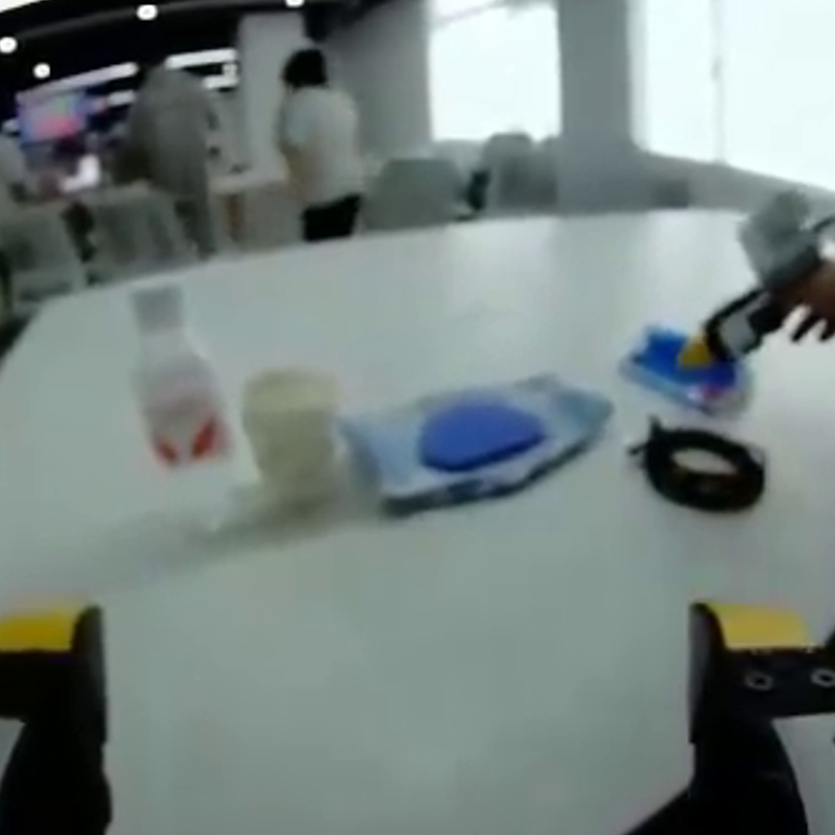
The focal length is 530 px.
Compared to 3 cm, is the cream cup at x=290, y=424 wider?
yes
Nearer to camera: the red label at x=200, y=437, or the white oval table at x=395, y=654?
the white oval table
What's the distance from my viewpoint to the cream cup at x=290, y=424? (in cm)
I'd estimate 33.8 cm.
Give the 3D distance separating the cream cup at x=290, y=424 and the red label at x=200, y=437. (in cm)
Around 5.9 cm, point to point.
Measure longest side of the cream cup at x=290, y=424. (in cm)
9.9 cm or so.
